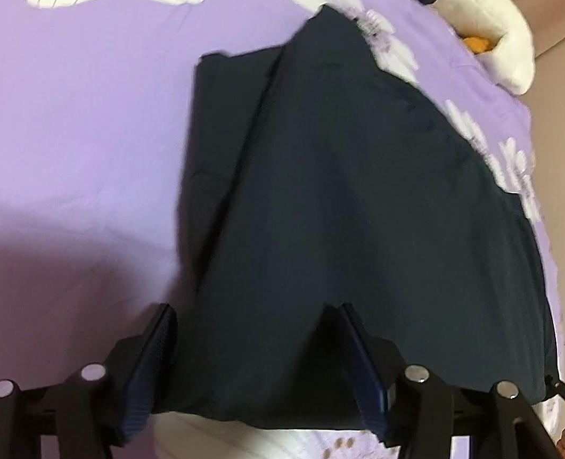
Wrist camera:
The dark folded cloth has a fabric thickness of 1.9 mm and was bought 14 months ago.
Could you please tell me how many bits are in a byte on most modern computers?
Eight bits
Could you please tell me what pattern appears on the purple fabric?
The purple fabric has a pattern of white flowers.
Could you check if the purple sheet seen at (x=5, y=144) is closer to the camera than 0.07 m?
No
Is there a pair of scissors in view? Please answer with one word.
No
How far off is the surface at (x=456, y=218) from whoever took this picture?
Looks like 0.261 m.
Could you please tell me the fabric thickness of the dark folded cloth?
The fabric thickness of the dark folded cloth is 1.9 mm.
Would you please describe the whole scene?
A dark, folded piece of cloth lies on a purple sheet decorated with white flowers. Part of a white plush toy with a bit of orange can be seen in the upper right corner. Black gripper parts with metal screws are visible along the bottom edge.
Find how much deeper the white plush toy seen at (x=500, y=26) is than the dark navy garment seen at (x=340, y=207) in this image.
0.405 m more distance.
